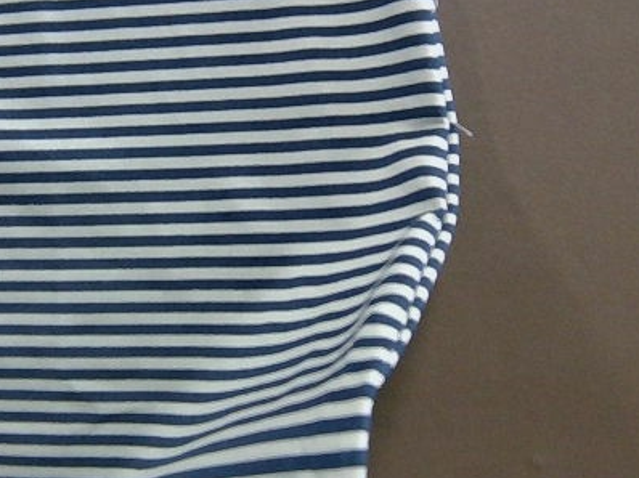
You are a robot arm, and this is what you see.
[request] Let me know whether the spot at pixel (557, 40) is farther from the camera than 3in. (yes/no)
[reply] Yes.
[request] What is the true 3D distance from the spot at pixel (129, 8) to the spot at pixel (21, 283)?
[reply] 3.3in.
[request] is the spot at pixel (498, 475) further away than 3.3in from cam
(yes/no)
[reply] Yes.
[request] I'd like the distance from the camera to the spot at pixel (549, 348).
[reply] 8.0in.
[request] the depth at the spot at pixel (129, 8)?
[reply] 8.0in.
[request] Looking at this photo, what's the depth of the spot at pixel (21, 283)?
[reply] 8.1in.
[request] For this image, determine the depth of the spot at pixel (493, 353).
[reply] 8.0in.
